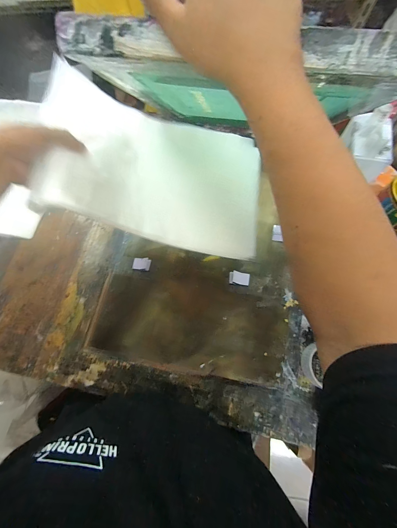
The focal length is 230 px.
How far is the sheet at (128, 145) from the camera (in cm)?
42.1
